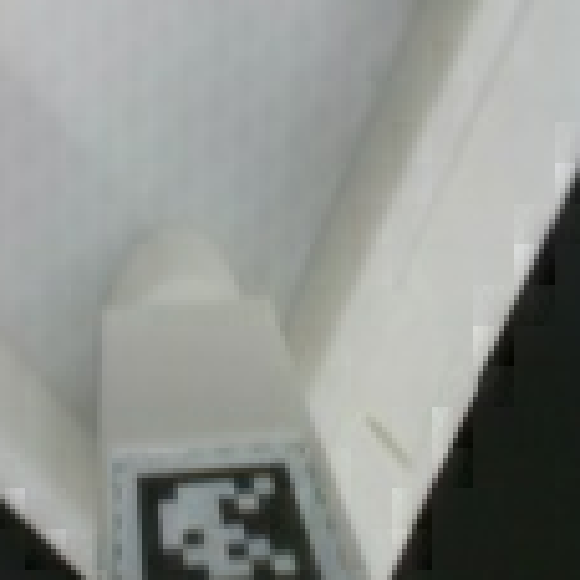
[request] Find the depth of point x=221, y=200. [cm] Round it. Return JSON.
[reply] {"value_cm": 17}
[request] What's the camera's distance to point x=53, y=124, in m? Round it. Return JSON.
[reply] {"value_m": 0.16}
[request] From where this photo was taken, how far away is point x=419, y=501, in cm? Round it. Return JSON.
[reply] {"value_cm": 17}
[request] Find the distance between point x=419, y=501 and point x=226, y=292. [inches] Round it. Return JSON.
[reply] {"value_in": 2}
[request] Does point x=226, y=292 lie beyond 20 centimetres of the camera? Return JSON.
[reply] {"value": false}
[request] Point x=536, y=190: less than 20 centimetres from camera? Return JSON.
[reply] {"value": true}
